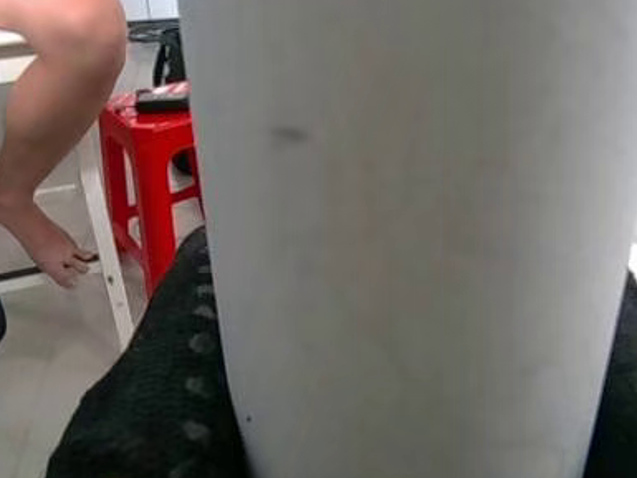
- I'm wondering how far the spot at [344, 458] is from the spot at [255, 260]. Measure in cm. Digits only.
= 1.8
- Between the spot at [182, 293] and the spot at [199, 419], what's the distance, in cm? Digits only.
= 1.6
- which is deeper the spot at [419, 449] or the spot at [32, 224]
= spot at [32, 224]
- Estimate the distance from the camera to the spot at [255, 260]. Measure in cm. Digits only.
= 5.4
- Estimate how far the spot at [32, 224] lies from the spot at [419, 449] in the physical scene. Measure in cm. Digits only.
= 112.6
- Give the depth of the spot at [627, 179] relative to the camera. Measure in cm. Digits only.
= 5.4
